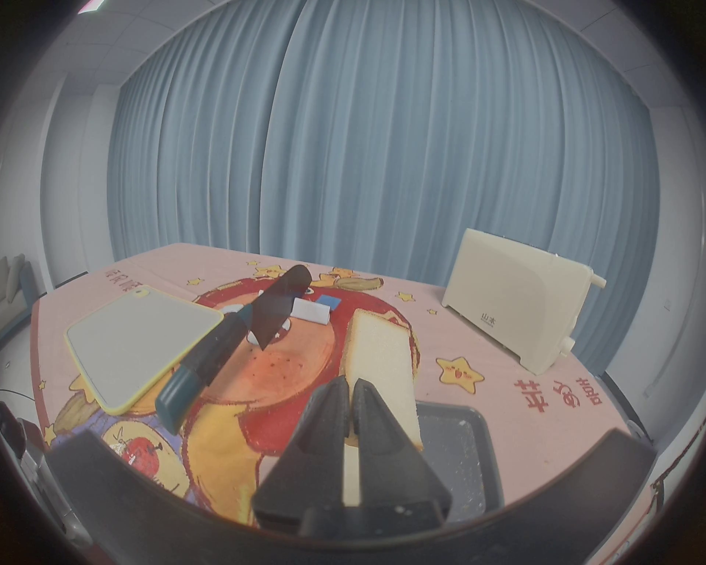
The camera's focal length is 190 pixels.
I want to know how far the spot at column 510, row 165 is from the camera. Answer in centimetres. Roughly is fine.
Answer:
66 centimetres
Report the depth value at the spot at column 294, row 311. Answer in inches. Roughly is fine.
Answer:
11 inches
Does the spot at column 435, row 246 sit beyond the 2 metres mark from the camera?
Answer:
no
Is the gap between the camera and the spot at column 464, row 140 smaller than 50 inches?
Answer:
yes
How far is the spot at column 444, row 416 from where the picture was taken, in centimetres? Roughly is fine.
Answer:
14 centimetres
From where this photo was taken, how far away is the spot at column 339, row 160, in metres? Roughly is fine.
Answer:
0.82 metres
